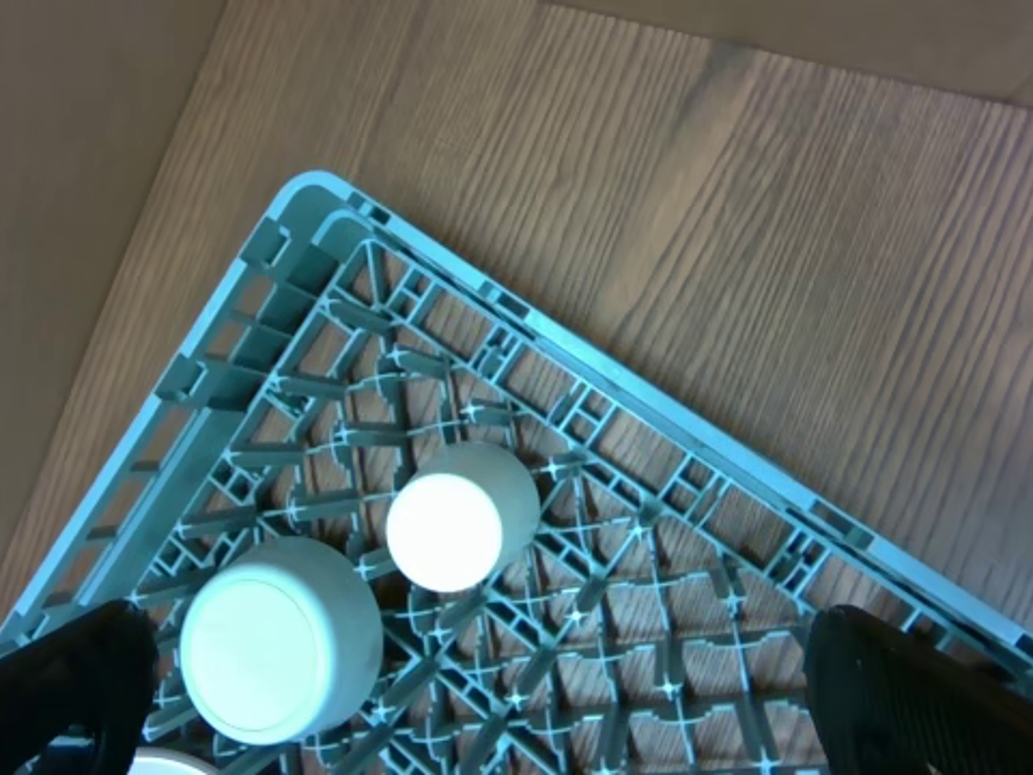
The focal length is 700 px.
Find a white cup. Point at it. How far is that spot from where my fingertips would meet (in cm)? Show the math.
Where the fingertips would meet: at (476, 641), depth ≈ 9.5 cm
White cup: at (468, 506), depth ≈ 33.0 cm
Ahead = object depth − fingertip depth = 33.0 − 9.5 = 23.5 cm
Right of the fingertips ≈ -0.5 cm
Down from the fingertips ≈ 2.3 cm
Distance = √(ahead² + right² + down²) = √(23.5² + (-0.5)² + 2.3²) = 23.6 cm
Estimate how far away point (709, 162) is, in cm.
44.3
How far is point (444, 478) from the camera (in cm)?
33.4
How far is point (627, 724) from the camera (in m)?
0.411
